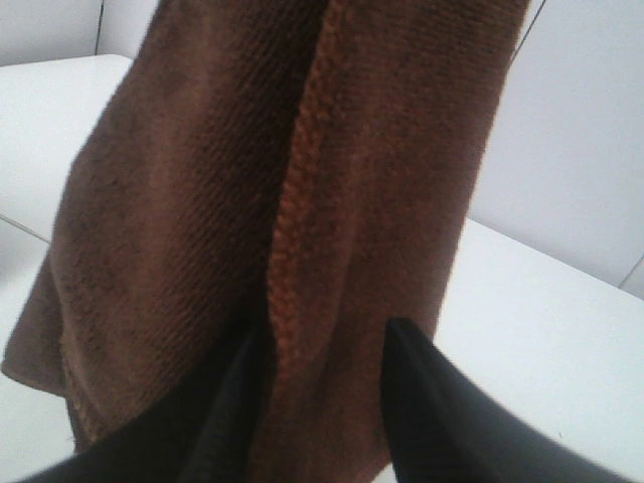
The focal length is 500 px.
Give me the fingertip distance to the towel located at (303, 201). Roughly 45 millimetres.
